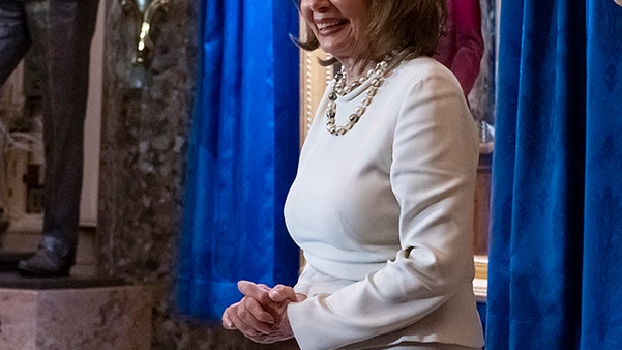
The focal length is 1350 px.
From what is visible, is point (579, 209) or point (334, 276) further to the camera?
point (579, 209)

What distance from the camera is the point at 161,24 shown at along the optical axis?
18.2ft

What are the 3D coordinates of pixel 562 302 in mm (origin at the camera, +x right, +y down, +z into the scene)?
(664, 337, 3599)

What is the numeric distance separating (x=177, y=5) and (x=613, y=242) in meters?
2.60

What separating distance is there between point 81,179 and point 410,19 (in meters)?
3.06

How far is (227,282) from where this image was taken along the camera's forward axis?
5141 millimetres

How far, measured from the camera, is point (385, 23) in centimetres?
205

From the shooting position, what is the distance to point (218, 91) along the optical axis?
5259mm

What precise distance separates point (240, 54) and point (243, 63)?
0.06 m

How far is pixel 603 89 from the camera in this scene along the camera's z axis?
3.50m

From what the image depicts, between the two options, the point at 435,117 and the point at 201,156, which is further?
the point at 201,156

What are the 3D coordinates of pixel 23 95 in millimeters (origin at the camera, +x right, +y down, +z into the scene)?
(-1468, -403, 6815)

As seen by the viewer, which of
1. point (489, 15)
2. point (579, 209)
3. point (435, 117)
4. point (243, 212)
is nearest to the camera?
point (435, 117)

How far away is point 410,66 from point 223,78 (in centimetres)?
326

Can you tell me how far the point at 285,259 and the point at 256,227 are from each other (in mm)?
162

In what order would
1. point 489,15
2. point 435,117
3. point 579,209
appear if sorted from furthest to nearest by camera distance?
1. point 489,15
2. point 579,209
3. point 435,117

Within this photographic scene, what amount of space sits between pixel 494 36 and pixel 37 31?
5.54ft

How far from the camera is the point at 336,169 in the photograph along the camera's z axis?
6.68ft

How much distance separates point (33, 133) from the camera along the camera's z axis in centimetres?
680

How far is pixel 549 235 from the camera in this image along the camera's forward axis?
3.63 meters

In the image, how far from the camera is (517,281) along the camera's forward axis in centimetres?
369

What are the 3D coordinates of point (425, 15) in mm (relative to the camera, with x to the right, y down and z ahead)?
(178, -247, 2082)

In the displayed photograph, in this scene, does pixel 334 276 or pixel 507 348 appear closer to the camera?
pixel 334 276
